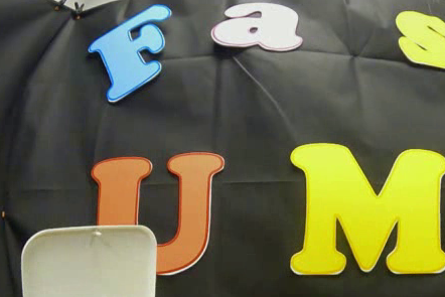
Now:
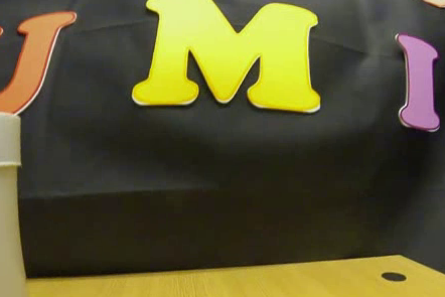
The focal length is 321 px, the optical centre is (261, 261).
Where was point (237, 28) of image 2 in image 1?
[376, 188]
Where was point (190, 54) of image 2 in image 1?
[338, 222]
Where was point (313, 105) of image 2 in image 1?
[442, 265]
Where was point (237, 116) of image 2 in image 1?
[377, 282]
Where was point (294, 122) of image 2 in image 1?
[424, 282]
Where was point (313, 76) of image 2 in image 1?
[443, 234]
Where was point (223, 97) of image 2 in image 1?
[366, 266]
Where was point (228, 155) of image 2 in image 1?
out of view
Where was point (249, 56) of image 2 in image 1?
[388, 221]
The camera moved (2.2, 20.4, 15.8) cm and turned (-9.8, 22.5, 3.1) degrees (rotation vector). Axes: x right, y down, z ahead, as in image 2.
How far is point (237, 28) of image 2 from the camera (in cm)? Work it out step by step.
Match in image 1: (376, 188)
Lens distortion: too large to triangulate
Depth by eye ≈ 43.8 cm
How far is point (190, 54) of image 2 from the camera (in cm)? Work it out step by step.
Match in image 1: (338, 222)
Lens distortion: too large to triangulate
Depth by eye ≈ 43.4 cm
